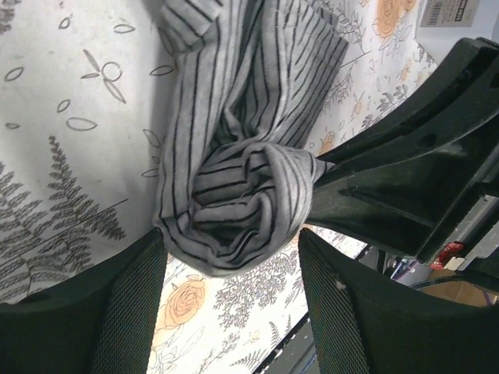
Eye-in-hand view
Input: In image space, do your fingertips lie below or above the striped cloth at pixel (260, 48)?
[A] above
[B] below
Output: B
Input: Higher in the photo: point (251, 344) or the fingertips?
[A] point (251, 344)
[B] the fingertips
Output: B
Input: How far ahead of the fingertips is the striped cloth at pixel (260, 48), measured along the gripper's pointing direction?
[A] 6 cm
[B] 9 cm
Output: A
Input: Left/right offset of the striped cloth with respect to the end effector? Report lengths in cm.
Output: right by 1 cm
